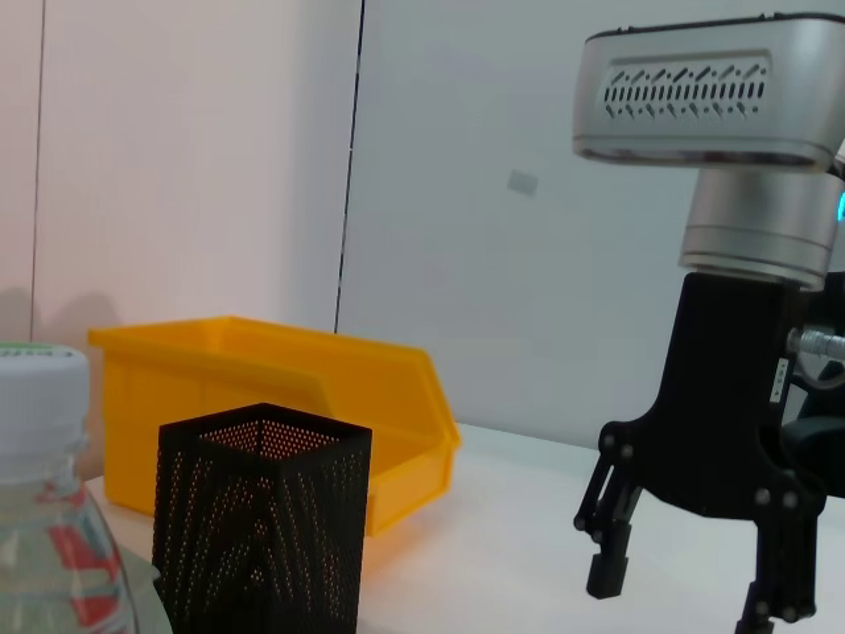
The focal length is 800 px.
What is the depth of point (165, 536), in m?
0.36
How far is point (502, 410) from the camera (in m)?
0.85
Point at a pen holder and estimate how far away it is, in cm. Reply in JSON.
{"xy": [262, 482], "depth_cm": 33.3}
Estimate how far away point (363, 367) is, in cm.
57.9
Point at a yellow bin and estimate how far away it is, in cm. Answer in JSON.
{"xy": [168, 373], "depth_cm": 49.4}
